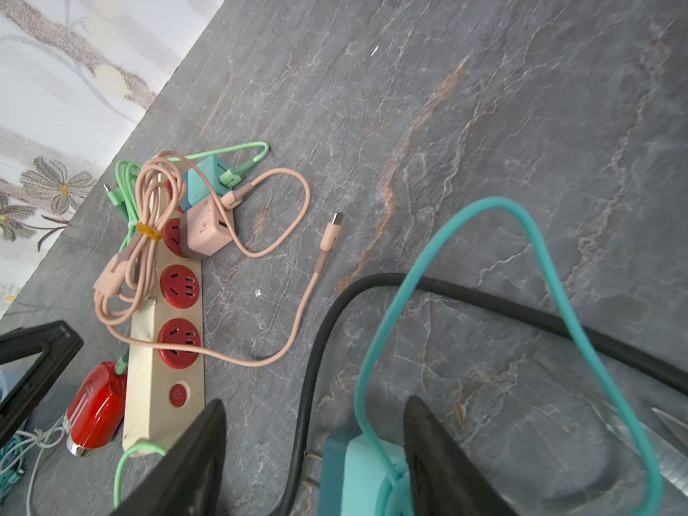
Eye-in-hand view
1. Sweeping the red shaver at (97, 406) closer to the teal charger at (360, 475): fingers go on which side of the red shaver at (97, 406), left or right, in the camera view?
left
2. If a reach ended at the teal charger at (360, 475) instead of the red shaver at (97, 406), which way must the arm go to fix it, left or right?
left
